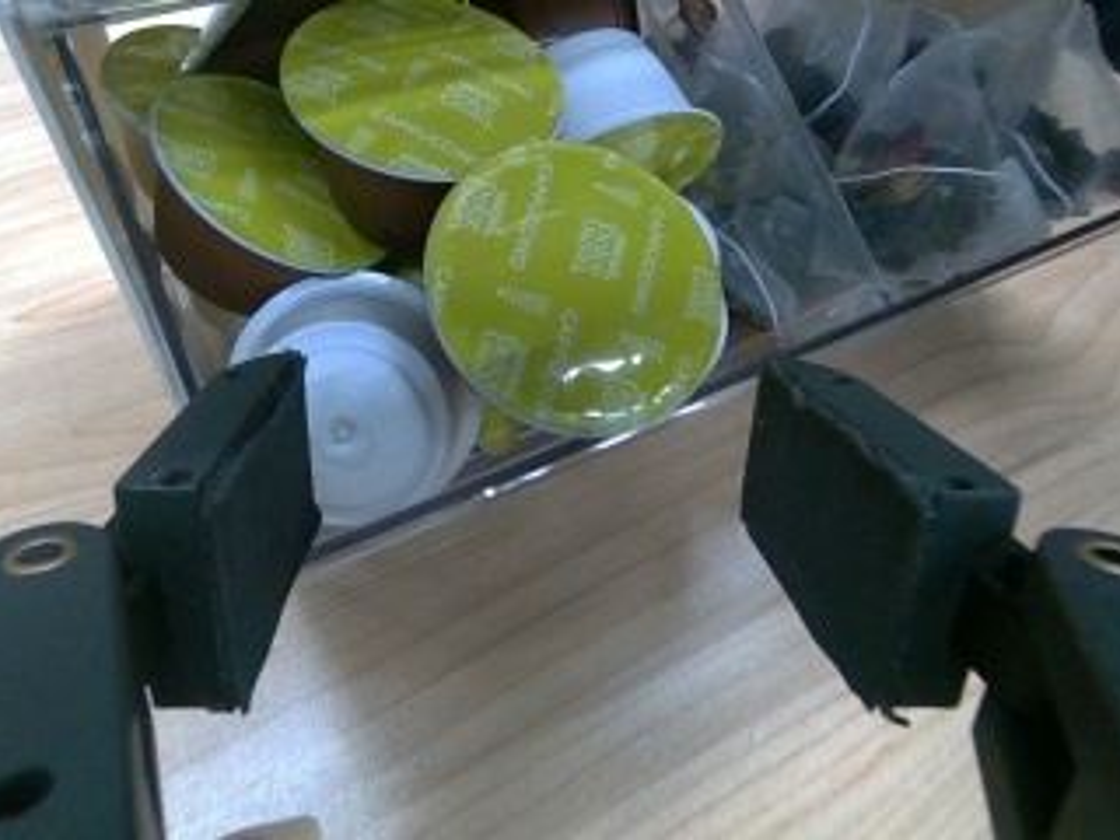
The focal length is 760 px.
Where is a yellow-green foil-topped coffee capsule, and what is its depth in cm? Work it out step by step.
Position in the image: (572, 274)
Edge pixels: (463, 180), (684, 400)
Apparent size = √((684 − 463)² + (400 − 180)²) = 312 px
Actual size ≈ 5.3 cm
Depth = focal length × actual size ÷ apparent size = 760 × 5.3 ÷ 312 = 12.9 cm
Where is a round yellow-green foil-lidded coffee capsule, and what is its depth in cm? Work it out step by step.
Position in the image: (418, 82)
Edge pixels: (285, 91), (561, 91)
Apparent size = 561 − 285 = 276 px
Actual size ≈ 5.2 cm
Depth = focal length × actual size ÷ apparent size = 760 × 5.2 ÷ 276 = 14.3 cm
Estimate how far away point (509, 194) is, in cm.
12.9
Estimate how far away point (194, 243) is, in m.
0.148
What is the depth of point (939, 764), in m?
0.170
